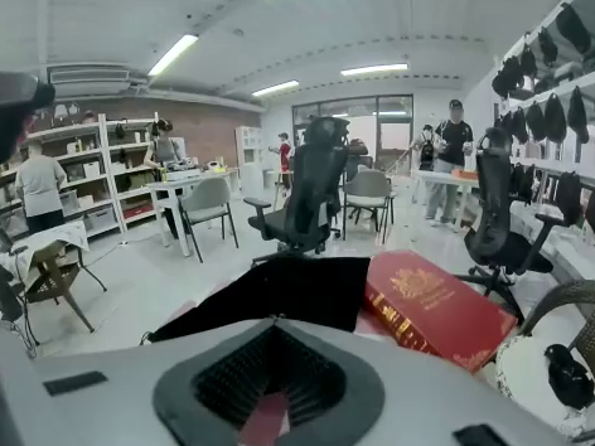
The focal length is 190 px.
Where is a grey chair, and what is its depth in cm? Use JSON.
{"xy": [207, 203], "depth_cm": 165.6}
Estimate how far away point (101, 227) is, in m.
2.490
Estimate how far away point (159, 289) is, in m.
1.437
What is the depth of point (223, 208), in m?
1.987
